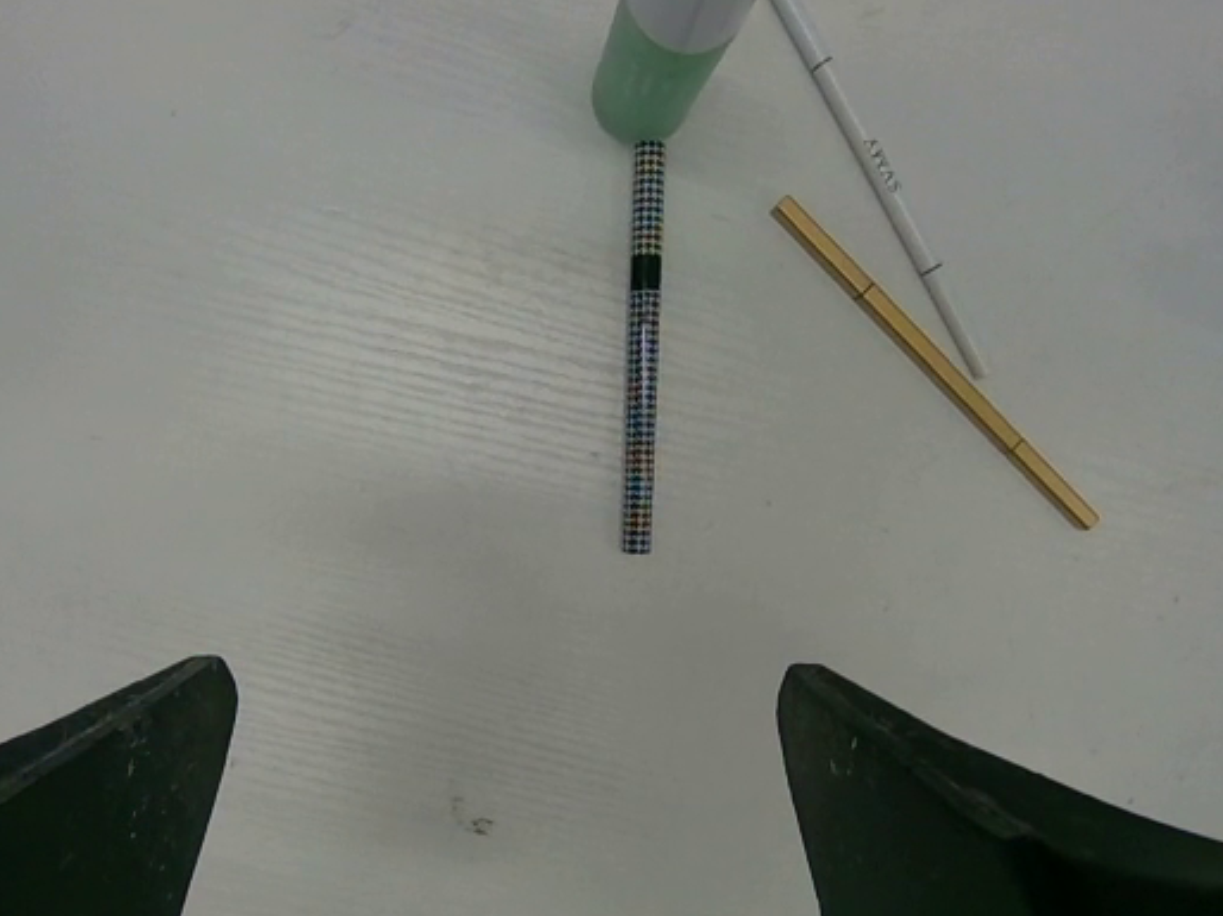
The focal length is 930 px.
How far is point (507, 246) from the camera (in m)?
0.293
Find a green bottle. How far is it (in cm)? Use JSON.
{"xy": [669, 44], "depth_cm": 22.3}
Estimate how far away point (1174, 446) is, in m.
0.316
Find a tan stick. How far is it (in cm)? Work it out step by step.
Location: (931, 358)
Endpoints: (778, 201), (1092, 527)
Span in the image = √((1092 − 778)² + (527 − 201)²) = 453 px
Physical span ≈ 15.1 cm
Distance = focal length × physical span ÷ span in the image = 930 × 15.1 ÷ 453 = 31.0 cm
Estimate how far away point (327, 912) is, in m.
0.314
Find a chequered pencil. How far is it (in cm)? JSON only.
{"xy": [638, 343], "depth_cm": 29.5}
